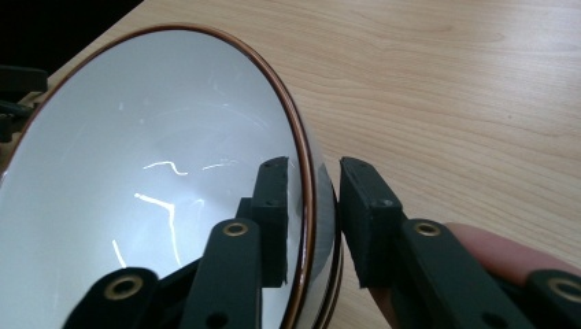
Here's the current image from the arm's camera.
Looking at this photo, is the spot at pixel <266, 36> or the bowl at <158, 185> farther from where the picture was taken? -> The spot at pixel <266, 36>
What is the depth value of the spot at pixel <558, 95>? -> 21.1cm
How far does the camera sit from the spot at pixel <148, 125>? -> 16.6cm
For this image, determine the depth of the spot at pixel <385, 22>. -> 28.8cm
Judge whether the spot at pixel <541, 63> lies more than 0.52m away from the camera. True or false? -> False
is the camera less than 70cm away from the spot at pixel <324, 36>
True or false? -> True
